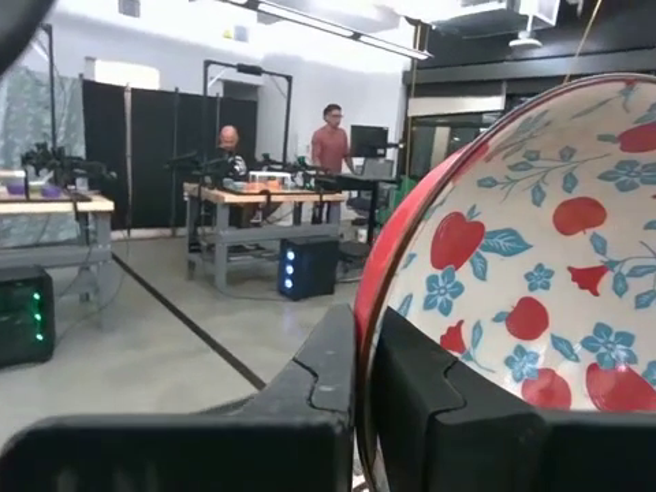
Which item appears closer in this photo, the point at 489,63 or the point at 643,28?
the point at 643,28

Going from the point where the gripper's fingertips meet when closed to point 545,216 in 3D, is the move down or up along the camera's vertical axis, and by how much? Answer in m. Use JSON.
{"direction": "up", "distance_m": 0.030}

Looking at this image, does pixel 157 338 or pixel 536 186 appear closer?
pixel 536 186

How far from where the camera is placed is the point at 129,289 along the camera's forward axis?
12.049ft

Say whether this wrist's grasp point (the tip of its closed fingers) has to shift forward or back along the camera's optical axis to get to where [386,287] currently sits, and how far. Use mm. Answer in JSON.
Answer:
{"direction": "back", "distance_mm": 23}

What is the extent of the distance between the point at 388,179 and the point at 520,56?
6.115 feet

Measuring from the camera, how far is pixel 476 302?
0.146 meters

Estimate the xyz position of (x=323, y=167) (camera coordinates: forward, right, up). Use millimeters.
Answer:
(4629, -52, 817)

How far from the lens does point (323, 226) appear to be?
4.030 meters

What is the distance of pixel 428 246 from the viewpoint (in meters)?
0.134

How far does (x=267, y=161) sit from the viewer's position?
4.152 metres

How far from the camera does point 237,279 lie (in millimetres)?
4181

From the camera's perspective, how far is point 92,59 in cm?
450.8

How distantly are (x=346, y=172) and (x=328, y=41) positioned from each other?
5.291 ft

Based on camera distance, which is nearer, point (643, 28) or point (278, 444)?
point (278, 444)

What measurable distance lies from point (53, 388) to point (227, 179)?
7.038ft

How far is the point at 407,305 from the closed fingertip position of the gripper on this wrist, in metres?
0.028

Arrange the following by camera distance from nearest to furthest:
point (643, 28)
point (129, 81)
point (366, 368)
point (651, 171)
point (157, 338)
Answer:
1. point (366, 368)
2. point (651, 171)
3. point (157, 338)
4. point (643, 28)
5. point (129, 81)

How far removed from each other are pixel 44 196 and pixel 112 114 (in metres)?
2.428

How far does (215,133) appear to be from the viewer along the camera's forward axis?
4458 mm

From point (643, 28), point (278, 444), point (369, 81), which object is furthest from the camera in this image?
point (369, 81)

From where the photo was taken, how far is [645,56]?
3.913m

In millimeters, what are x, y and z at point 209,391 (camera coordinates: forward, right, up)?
(2364, -638, -785)

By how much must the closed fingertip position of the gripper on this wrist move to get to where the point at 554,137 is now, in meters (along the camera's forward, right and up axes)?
(0.018, 0.056, 0.051)

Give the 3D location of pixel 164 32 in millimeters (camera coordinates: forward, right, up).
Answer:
(4690, -1743, 2280)

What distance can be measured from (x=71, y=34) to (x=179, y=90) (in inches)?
44.34
